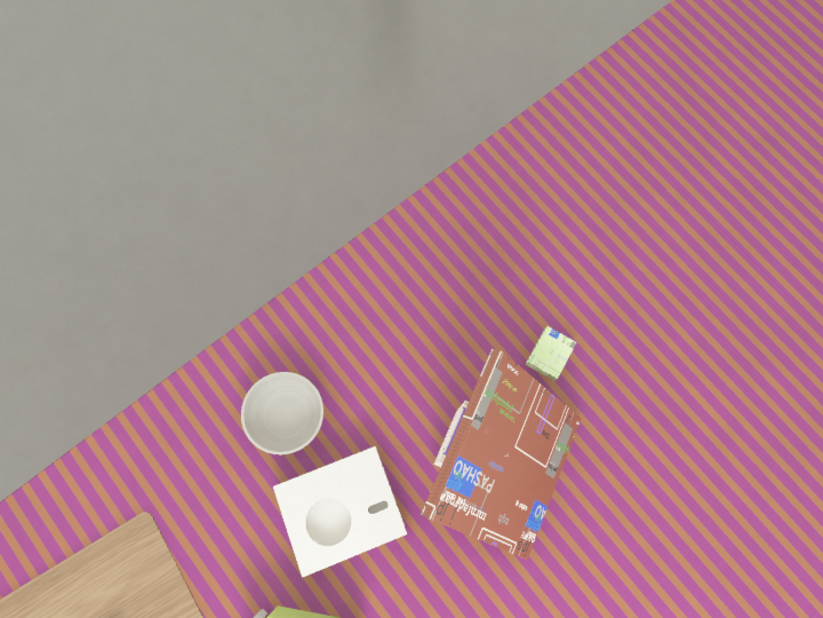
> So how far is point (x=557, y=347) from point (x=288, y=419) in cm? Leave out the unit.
33.8
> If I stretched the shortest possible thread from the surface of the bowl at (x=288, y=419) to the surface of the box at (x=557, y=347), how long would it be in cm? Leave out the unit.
25.1
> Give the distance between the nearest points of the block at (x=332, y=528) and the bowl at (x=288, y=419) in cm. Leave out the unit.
2.7
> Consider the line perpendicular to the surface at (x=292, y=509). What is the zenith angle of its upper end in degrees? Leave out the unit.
0
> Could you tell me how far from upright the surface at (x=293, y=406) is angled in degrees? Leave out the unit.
90
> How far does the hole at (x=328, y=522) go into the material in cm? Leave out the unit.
1.8
